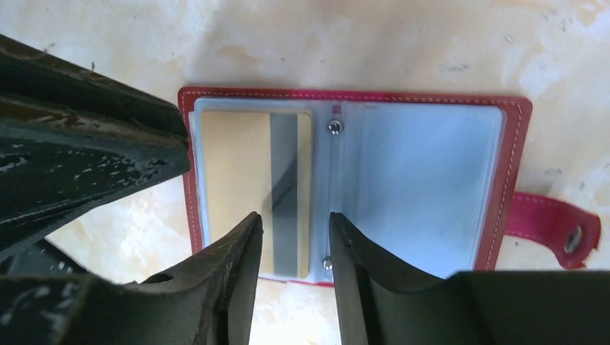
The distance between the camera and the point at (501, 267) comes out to 0.149 m.
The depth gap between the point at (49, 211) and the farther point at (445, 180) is 0.066 m.
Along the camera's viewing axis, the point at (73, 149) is 0.065 m out.
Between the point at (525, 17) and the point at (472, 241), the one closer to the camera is the point at (525, 17).
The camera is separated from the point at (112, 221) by 0.192 m.
